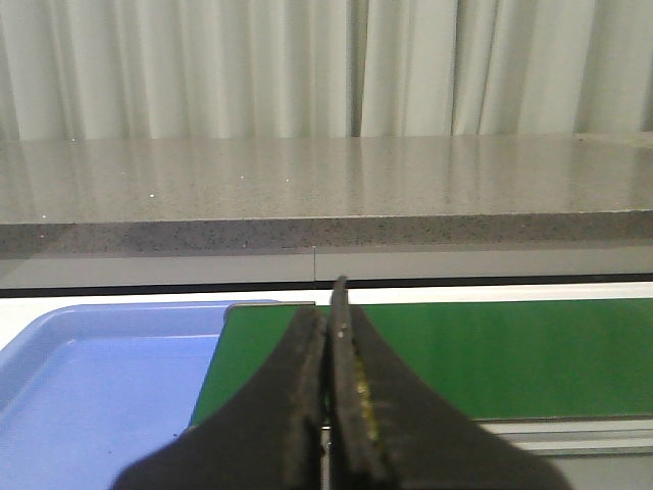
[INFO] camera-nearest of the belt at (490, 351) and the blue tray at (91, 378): the belt
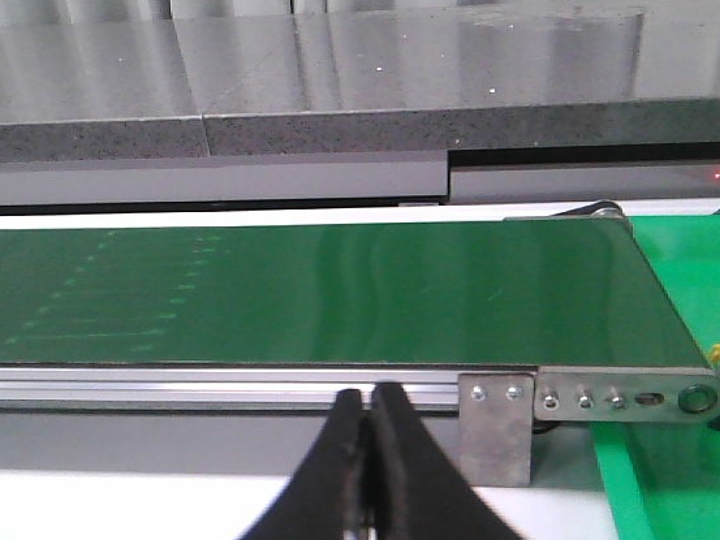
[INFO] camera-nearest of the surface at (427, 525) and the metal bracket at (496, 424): the surface at (427, 525)
